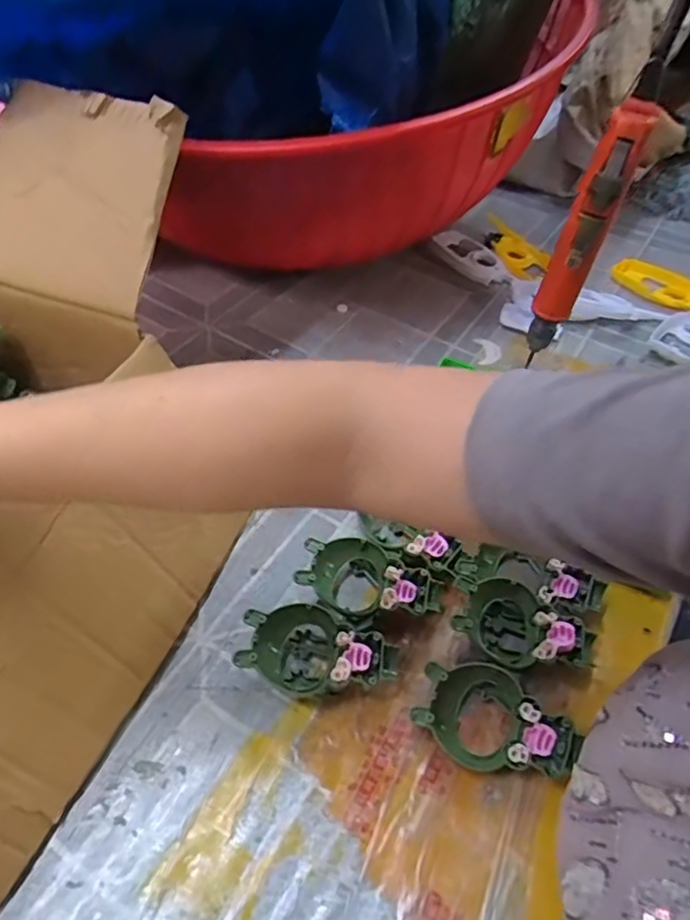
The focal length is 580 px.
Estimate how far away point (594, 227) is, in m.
0.42
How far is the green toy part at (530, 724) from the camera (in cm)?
36.7
